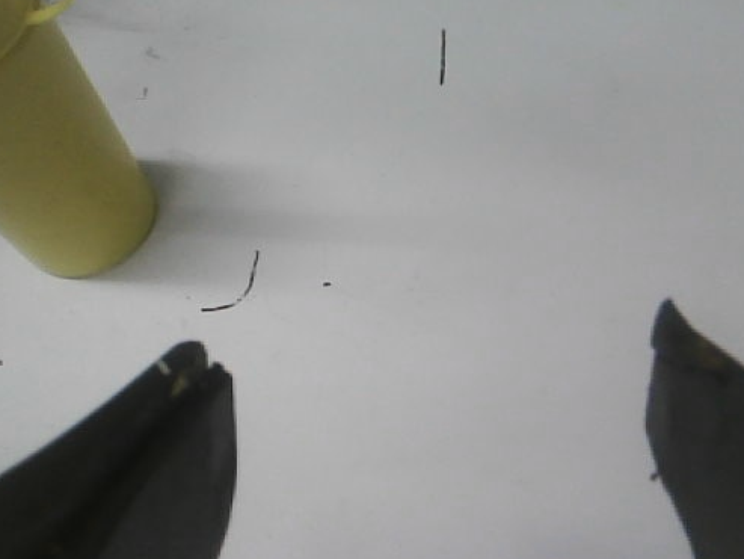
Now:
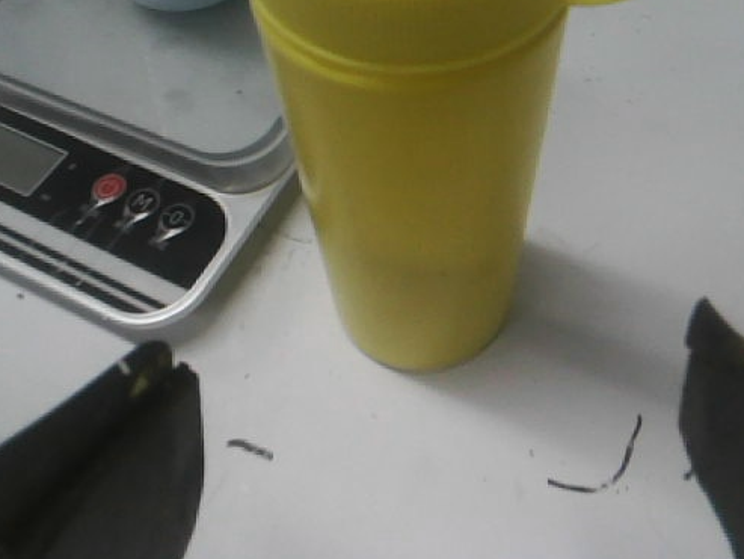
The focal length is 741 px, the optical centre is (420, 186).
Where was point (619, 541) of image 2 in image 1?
[252, 328]
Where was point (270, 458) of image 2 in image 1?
[1, 363]
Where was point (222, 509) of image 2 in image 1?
out of view
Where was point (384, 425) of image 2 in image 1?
[79, 315]
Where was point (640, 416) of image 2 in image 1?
[257, 250]
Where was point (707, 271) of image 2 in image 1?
[290, 144]
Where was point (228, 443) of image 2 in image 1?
out of view
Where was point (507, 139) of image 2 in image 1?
[42, 105]
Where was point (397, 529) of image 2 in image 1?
[103, 374]
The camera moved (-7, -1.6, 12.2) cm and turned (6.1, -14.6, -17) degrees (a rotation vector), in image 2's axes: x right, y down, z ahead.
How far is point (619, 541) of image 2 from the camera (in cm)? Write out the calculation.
Same point in image 1: (252, 328)
Lens distortion: small
Without the rotation = (252, 328) rotated by (-6.1, 14.6, 17) degrees = (394, 377)
Disparity in x = 394 − 619 = -225 px
Pixels from centre = 394 − 420 = -26 px
Depth = (focal length × move right − pixels from centre × move ahead) ÷ disparity = (741 × (-7) − (-26) × 12.2) ÷ (-225) = (-5187 − (-317.2)) ÷ (-225) = -4869.8 ÷ (-225) = 21.6 cm
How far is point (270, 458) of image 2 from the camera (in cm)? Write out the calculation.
Same point in image 1: (1, 363)
Lens distortion: small
Without the rotation = (1, 363) rotated by (-6.1, 14.6, 17) degrees = (175, 330)
Disparity in y = 330 − 458 = -128 px
Pixels from centre = 330 − 186 = 144 px
Depth = (focal length × move down − pixels from centre × move ahead) ÷ disparity = (741 × (-1.6) − 144 × 12.2) ÷ (-128) = (-1185.6 − 1756.8) ÷ (-128) = -2942.4 ÷ (-128) = 23.0 cm
